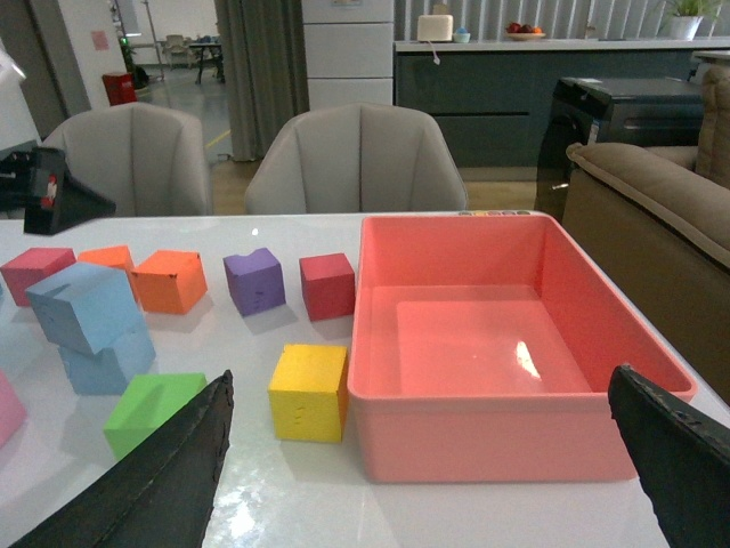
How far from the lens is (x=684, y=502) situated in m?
0.079

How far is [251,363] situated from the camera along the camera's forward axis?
50.8cm

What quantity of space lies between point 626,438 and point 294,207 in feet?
3.250

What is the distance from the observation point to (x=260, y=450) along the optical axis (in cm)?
40.6

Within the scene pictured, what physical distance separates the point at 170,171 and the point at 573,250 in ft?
2.867

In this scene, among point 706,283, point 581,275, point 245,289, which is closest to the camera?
point 581,275

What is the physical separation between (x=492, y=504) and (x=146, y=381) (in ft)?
1.000

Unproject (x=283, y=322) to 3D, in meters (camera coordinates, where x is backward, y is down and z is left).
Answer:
(-0.576, 0.055, 0.105)

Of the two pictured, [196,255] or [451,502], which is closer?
[451,502]

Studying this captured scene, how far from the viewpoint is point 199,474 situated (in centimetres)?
8.3

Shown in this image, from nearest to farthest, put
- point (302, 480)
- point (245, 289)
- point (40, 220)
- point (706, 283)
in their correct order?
point (40, 220), point (302, 480), point (245, 289), point (706, 283)

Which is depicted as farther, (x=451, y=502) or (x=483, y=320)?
(x=483, y=320)

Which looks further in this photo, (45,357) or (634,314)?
(45,357)

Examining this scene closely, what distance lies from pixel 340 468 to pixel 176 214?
818 mm

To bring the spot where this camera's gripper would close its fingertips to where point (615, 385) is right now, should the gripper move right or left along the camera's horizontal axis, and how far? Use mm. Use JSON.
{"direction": "right", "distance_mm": 46}

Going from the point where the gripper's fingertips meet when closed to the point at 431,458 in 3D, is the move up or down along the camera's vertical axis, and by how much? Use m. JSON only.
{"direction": "down", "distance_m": 0.117}

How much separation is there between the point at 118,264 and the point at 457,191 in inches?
26.56

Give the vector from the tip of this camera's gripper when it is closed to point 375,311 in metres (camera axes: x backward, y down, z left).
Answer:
(-0.490, 0.019, -0.005)

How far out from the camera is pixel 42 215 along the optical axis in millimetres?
330

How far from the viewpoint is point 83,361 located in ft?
1.445

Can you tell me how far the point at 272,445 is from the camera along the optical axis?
410mm

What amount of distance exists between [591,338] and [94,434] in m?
0.496

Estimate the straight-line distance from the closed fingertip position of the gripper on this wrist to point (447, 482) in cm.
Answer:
31.4

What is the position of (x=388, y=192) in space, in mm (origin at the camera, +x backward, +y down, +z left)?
(-1058, -202, -52)

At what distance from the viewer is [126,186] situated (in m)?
1.063

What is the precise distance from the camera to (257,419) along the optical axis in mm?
437

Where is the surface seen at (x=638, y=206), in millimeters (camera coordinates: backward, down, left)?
(-1337, -218, -807)
